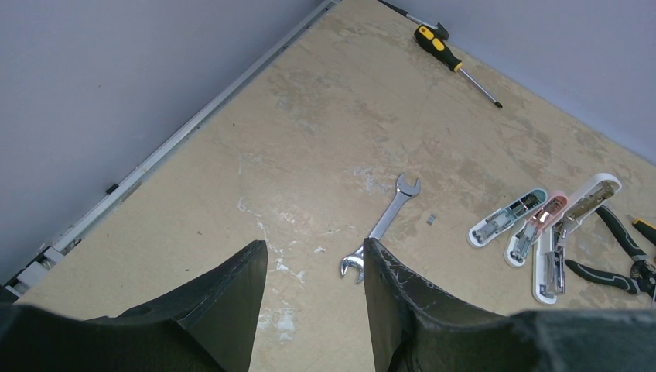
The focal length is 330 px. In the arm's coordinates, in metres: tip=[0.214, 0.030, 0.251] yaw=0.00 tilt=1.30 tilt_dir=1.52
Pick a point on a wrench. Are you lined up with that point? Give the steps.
Wrench: at (406, 191)
Spot straight below the gripper: (283, 311)
Gap right in the picture ≈ 0.154 m
Gap up in the picture ≈ 0.154 m
Picture right, in the arm's axes = (cos(yaw), sin(yaw)) = (cos(0.00), sin(0.00)) = (1.000, 0.000)
Picture up, in the arm's axes = (-sin(yaw), cos(yaw)) = (0.000, 1.000)
Move = gap right × picture right + gap up × picture up = 0.154 × (1.000, 0.000) + 0.154 × (0.000, 1.000) = (0.154, 0.154) m
Goal = tip + move = (0.214, 0.030) + (0.154, 0.154) = (0.368, 0.184) m
Length of the move = √(0.154² + 0.154²) = 0.218 m
Lined up (within 0.02 m)? 0.218 ≥ 0.02, so no
